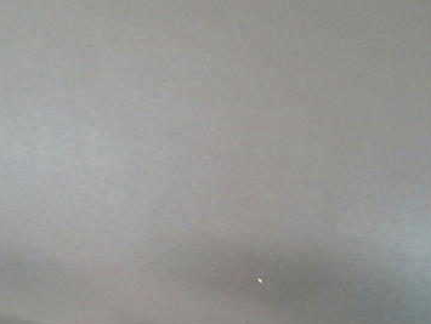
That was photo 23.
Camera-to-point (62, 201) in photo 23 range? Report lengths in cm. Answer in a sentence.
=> Point (62, 201) in photo 23 lies at roughly 29.4 cm from the camera.
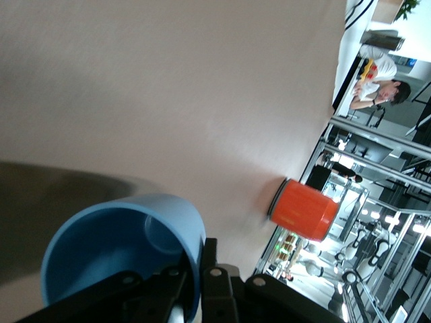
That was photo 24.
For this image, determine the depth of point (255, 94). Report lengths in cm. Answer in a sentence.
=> In this image, the depth of point (255, 94) is roughly 37.9 cm.
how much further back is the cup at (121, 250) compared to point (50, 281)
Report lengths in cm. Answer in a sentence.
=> Along the optical axis, the cup at (121, 250) is offset behind point (50, 281) by 6.3 cm.
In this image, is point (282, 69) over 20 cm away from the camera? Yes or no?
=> Yes.
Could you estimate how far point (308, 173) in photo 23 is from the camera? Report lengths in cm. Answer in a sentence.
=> Relative to the camera, point (308, 173) in photo 23 sits at a depth of 30.3 cm.
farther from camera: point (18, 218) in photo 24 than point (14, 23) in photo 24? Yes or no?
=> Yes.
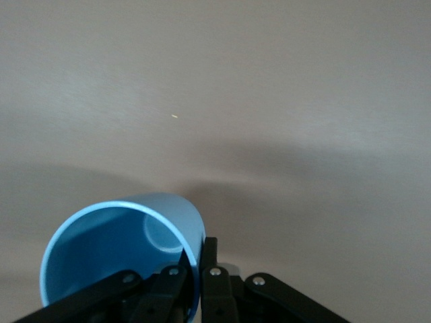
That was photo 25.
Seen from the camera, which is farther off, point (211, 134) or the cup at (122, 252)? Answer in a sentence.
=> Between point (211, 134) and the cup at (122, 252), the one lying at greater depth is point (211, 134).
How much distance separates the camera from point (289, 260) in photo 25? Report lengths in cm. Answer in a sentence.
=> The depth at point (289, 260) in photo 25 is 29.5 cm.
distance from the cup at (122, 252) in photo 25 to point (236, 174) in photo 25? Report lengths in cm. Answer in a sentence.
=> The distance separating the cup at (122, 252) in photo 25 and point (236, 174) in photo 25 is roughly 13.5 cm.
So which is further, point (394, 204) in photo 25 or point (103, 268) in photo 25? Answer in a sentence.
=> Of the pair point (394, 204) in photo 25 and point (103, 268) in photo 25, the one farther out is point (394, 204) in photo 25.
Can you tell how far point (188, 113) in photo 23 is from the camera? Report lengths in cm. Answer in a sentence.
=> Relative to the camera, point (188, 113) in photo 23 sits at a depth of 30.4 cm.
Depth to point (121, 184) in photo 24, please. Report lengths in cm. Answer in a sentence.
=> In camera coordinates, point (121, 184) in photo 24 has a depth of 21.2 cm.
